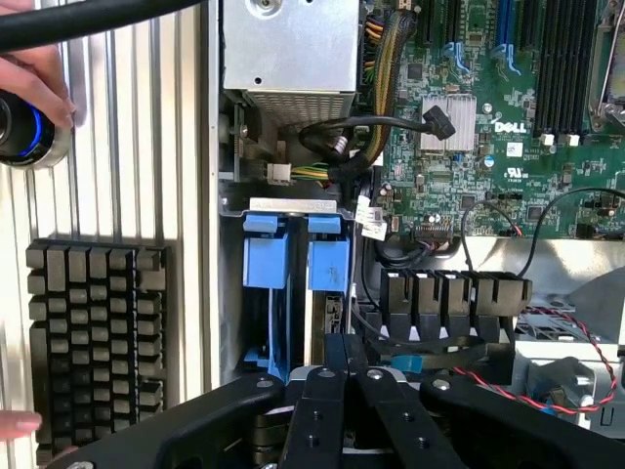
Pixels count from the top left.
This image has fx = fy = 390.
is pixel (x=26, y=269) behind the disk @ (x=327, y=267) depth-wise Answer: Yes.
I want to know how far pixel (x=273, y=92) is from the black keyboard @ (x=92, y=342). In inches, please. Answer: About 11.7 in.
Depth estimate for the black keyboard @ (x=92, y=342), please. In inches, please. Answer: About 13.7 in.
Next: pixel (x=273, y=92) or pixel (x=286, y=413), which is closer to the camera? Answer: Pixel (x=286, y=413).
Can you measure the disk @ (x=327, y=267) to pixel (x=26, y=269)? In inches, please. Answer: About 13.1 in.
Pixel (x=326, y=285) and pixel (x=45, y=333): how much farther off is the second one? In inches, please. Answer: About 5.6 in.
